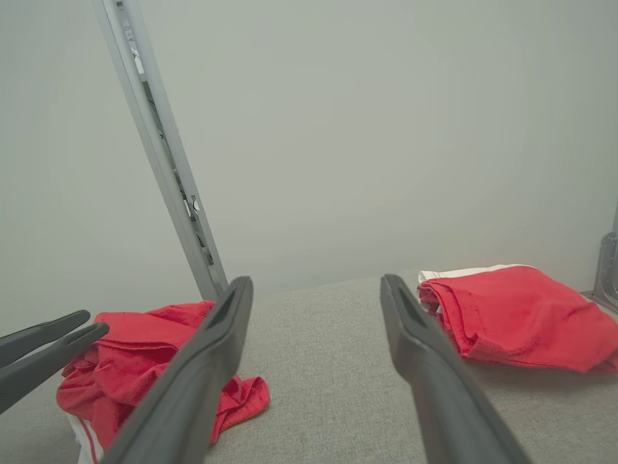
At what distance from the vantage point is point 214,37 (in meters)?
0.62

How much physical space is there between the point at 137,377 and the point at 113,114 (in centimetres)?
59.1

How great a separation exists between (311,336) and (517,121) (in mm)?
632

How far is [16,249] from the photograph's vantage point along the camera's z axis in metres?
0.72

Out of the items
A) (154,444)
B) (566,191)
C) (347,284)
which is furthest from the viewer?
(566,191)

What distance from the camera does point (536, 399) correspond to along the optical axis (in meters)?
0.23

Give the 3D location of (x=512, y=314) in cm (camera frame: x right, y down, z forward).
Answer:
(17.4, 7.1, 26.4)

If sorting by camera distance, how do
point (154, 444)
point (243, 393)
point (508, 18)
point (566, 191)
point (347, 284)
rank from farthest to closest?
1. point (566, 191)
2. point (508, 18)
3. point (347, 284)
4. point (243, 393)
5. point (154, 444)

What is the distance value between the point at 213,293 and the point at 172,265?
0.382 ft

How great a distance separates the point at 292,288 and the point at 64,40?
2.195ft

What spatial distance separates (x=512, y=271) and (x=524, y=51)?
52.8cm

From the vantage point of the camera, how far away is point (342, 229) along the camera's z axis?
2.408 ft

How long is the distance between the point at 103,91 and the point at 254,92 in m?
0.29

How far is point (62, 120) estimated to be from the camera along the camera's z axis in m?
0.65

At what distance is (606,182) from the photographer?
2.295 ft

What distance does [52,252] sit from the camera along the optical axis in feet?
2.38

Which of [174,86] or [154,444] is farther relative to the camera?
[174,86]

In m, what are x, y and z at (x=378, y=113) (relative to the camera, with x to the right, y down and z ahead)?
(0.139, -0.238, 0.659)

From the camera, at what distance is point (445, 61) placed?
2.069 feet

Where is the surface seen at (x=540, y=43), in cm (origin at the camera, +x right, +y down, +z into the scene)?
(44.5, -36.3, 61.9)

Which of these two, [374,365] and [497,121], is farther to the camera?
[497,121]

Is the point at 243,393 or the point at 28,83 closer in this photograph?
the point at 243,393

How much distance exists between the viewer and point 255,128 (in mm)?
670
